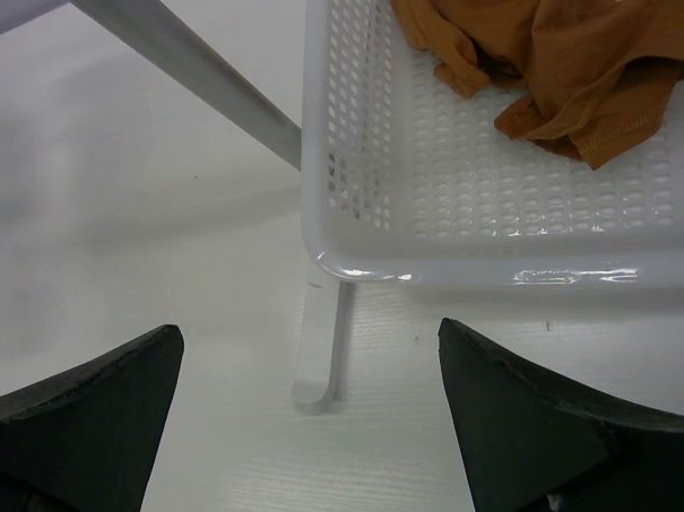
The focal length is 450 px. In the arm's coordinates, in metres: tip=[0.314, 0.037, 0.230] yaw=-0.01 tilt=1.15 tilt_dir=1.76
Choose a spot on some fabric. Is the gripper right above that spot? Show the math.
Fabric: at (597, 62)
Spot straight below the gripper: (432, 359)
Gap right in the picture: about 0.121 m
Gap up in the picture: about 0.161 m
Picture right, in the arm's axes = (cos(yaw), sin(yaw)) = (cos(-0.01), sin(-0.01)) = (1.000, -0.010)
Picture up, in the arm's axes = (-sin(yaw), cos(yaw)) = (0.010, 1.000)
Move = gap right * picture right + gap up * picture up = 0.121 * (1.000, -0.010) + 0.161 * (0.010, 1.000) = (0.123, 0.160) m
Target = tip + move = (0.314, 0.037) + (0.123, 0.160) = (0.437, 0.197) m
Distance to move = sqrt(0.123^2 + 0.160^2) = 0.202 m
Lined up (within 0.02 m)? 0.202 >= 0.02, so no
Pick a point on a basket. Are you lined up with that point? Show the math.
Basket: at (421, 197)
Spot straight below the gripper: (432, 359)
Gap right in the picture: about 0.002 m
Gap up in the picture: about 0.127 m
Picture right, in the arm's axes = (cos(yaw), sin(yaw)) = (cos(-0.01), sin(-0.01)) = (1.000, -0.010)
Picture up, in the arm's axes = (-sin(yaw), cos(yaw)) = (0.010, 1.000)
Move = gap right * picture right + gap up * picture up = 0.002 * (1.000, -0.010) + 0.127 * (0.010, 1.000) = (0.003, 0.127) m
Target = tip + move = (0.314, 0.037) + (0.003, 0.127) = (0.317, 0.164) m
Distance to move = sqrt(0.003^2 + 0.127^2) = 0.127 m
Lined up (within 0.02 m)? 0.127 >= 0.02, so no
